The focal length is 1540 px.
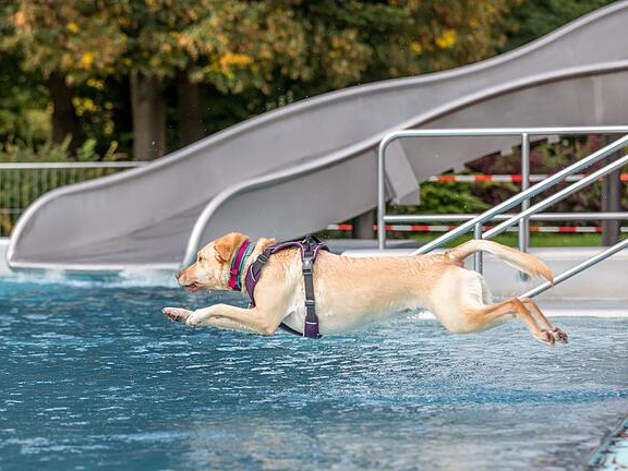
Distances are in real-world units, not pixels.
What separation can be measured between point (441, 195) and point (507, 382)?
677 inches

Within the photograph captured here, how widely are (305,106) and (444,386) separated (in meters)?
11.3

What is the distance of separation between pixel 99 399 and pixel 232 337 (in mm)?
3590

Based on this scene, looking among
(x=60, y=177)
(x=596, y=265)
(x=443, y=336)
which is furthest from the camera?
(x=60, y=177)

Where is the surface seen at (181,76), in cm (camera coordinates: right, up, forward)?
(-282, 337, 3281)

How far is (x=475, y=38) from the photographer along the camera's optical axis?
106ft

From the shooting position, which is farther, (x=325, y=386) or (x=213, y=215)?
(x=213, y=215)

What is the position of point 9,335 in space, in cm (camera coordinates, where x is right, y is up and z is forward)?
(-259, -85, 1313)

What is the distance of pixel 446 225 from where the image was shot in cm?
2868

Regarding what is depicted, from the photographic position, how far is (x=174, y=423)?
27.5ft

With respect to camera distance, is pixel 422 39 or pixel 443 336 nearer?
pixel 443 336

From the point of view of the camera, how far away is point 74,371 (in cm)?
1070

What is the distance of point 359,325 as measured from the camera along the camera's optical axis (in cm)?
955

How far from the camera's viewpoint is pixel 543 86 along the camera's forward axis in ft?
59.4

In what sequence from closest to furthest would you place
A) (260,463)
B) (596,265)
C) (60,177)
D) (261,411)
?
1. (260,463)
2. (261,411)
3. (596,265)
4. (60,177)

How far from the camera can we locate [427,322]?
543 inches

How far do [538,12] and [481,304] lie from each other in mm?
28160

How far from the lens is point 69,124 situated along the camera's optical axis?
34.8 m

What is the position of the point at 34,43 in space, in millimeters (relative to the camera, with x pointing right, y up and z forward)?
(-5080, 3496, 28048)

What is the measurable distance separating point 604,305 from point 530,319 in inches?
211

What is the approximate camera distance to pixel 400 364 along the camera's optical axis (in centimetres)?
1079

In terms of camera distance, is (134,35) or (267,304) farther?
(134,35)

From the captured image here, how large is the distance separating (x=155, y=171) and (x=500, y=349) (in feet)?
31.3
